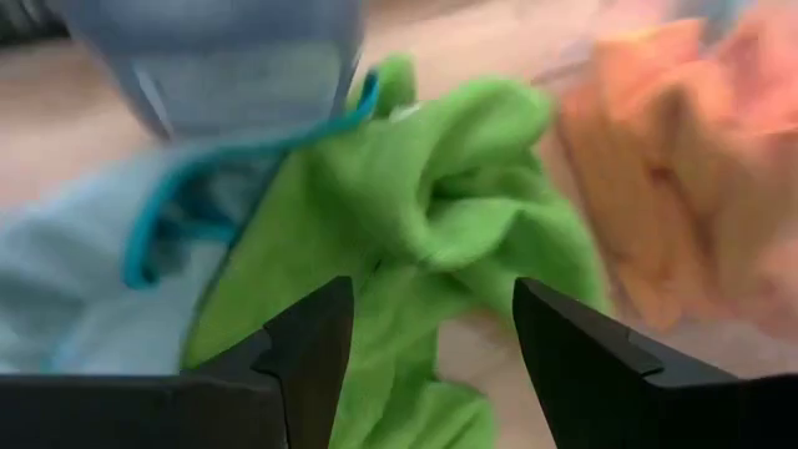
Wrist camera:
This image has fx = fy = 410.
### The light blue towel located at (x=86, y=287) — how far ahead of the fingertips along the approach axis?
28 mm

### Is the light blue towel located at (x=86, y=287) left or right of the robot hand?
left

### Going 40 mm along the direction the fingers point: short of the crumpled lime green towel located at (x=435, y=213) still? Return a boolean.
true

